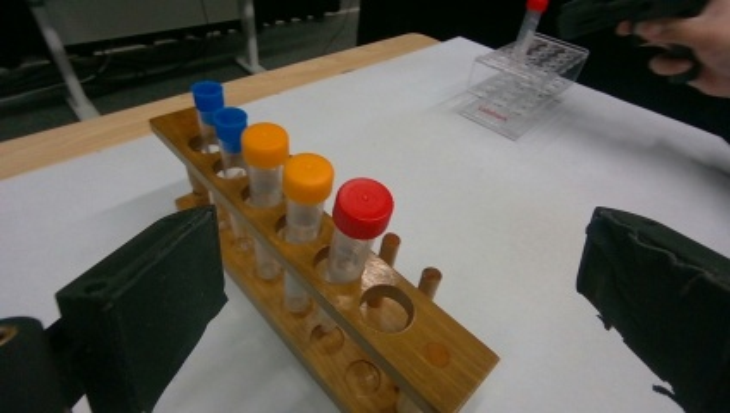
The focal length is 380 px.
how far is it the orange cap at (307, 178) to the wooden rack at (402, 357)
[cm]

7.8

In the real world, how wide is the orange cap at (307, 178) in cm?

2.0

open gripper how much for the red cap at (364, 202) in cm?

2.0

